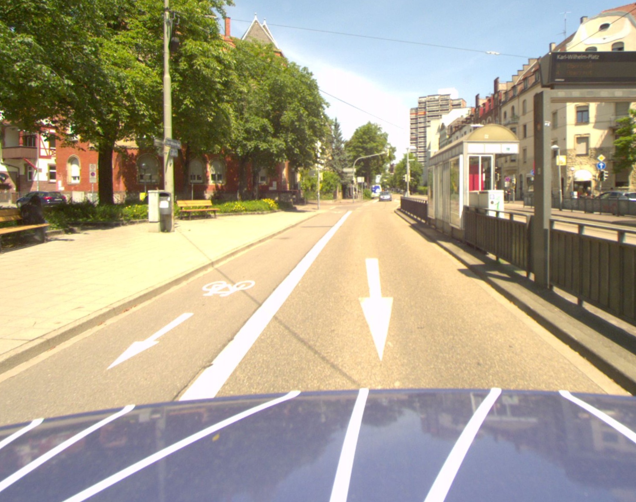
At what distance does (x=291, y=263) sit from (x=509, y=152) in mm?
5868

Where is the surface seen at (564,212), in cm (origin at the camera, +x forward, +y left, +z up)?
(2168, -1485, 221)

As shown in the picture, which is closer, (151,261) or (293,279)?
(293,279)

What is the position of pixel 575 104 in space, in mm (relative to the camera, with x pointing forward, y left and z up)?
(4493, -3361, 1878)

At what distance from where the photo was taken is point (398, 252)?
10.1m

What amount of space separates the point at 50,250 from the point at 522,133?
5646cm

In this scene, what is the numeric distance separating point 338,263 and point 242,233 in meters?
6.33

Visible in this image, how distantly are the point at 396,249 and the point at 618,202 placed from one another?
45.9 feet

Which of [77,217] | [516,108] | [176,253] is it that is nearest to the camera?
[176,253]

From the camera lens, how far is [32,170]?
48.4 metres

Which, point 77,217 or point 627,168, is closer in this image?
point 77,217

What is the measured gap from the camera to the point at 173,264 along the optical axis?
28.6ft

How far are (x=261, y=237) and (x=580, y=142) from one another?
134 ft

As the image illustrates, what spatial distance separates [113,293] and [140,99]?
1189 cm

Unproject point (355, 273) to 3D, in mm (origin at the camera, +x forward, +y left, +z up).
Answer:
(7757, -795, -418)

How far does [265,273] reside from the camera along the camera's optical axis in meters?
8.11

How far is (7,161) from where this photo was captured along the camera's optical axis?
48.4m

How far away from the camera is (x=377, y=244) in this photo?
453 inches

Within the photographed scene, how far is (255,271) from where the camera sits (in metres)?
8.39

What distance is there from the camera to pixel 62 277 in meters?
7.57

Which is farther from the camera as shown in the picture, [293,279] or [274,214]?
[274,214]

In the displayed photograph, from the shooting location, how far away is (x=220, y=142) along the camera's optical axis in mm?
19299

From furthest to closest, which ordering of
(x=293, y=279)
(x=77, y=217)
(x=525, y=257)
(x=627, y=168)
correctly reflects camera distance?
(x=627, y=168), (x=77, y=217), (x=293, y=279), (x=525, y=257)
